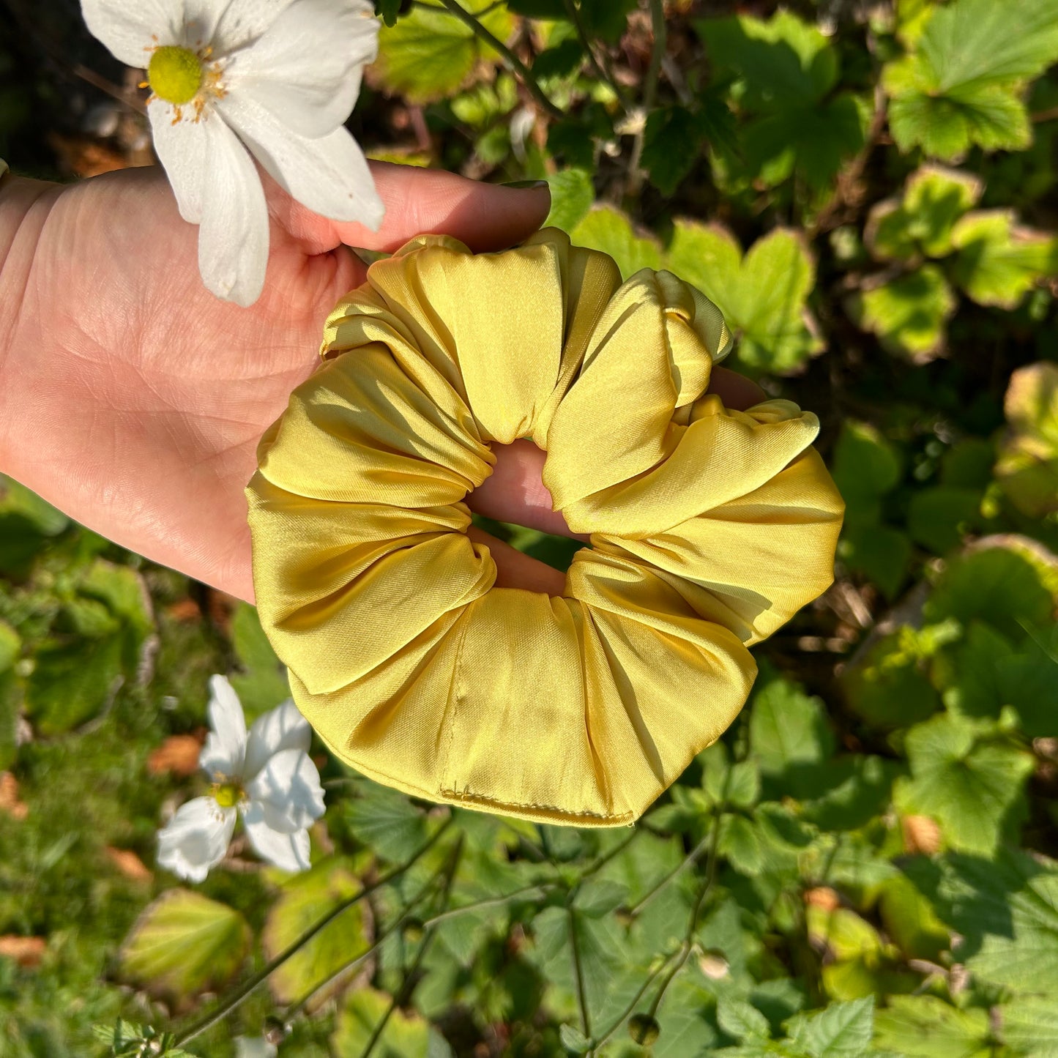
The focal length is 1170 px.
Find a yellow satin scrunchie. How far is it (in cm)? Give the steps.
Pixel: (611, 479)
Edges: (504, 251), (556, 822)
Size in pixels = sqrt((556 - 504)^2 + (822 - 251)^2) = 573 px
Real size ≈ 12.9 cm
Depth = focal length * real size / size in pixels = 1170 * 12.9 / 573 = 26.3 cm
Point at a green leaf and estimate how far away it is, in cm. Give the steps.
Pixel: (787, 95)
Edges: (739, 17), (832, 176)
Size in pixels = sqrt((832 - 739)^2 + (176 - 17)^2) = 184 px
Real size ≈ 5.6 cm
Depth = focal length * real size / size in pixels = 1170 * 5.6 / 184 = 35.6 cm
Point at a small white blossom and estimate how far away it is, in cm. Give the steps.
Pixel: (247, 791)
Edges: (200, 879), (291, 701)
Size in pixels = sqrt((291 - 200)^2 + (879 - 701)^2) = 200 px
Real size ≈ 5.8 cm
Depth = focal length * real size / size in pixels = 1170 * 5.8 / 200 = 33.9 cm
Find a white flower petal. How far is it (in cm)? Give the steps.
Pixel: (233, 219)
Edges: (216, 113), (239, 304)
Size in pixels = sqrt((239 - 216)^2 + (304 - 113)^2) = 192 px
Real size ≈ 4.0 cm
Depth = focal length * real size / size in pixels = 1170 * 4.0 / 192 = 24.4 cm
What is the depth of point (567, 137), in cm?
30.4
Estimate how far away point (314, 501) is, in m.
0.263
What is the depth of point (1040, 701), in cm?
32.4
